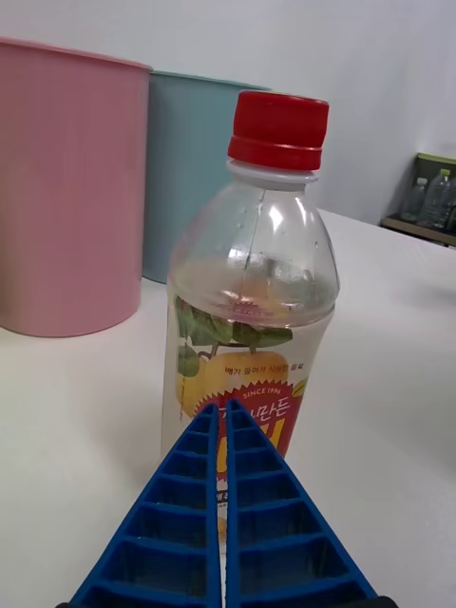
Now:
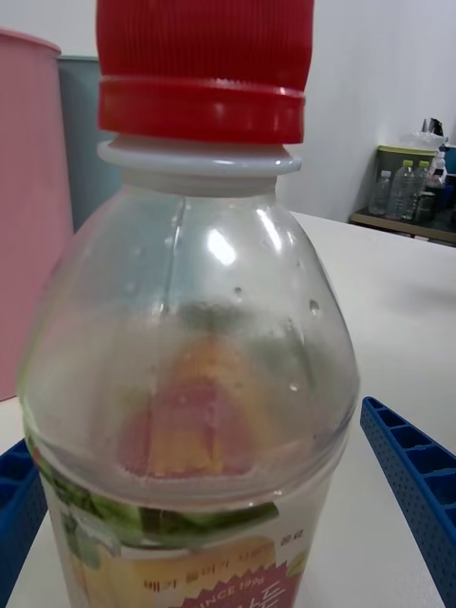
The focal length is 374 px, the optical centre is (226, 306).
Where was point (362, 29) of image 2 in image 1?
[410, 40]
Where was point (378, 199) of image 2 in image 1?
[412, 205]
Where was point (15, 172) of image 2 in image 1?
[115, 161]
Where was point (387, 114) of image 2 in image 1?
[429, 122]
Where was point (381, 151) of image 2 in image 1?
[419, 158]
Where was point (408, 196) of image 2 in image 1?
[442, 205]
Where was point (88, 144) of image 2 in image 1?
[161, 141]
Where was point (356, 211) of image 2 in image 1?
[389, 215]
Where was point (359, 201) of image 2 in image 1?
[393, 206]
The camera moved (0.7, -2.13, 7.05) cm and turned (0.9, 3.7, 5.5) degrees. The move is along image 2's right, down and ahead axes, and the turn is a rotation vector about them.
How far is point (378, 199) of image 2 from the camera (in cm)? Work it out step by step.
Same point in image 1: (412, 205)
Lens distortion: small
With the camera's turn undone = (412, 205) rotated by (-0.9, -3.7, -5.5) degrees = (372, 198)
Shift in x = 372 − 378 = -6 px, too small to triangulate
Depth ≈ 140.0 cm
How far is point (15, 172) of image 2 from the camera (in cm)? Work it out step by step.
Same point in image 1: (115, 161)
Lens distortion: small
With the camera's turn undone = (115, 161) rotated by (-0.9, -3.7, -5.5) degrees = (75, 177)
Shift in x = 75 − 15 = 60 px
Pixels from centre = 75 − 226 = -151 px
Depth = (focal length × move right − pixels from centre × move ahead) / shift = (374 × 0.7 − (-151) × 7.05) / 60 = (261.8 − (-1064.55)) / 60 = 1326.35 / 60 = 22.1 cm
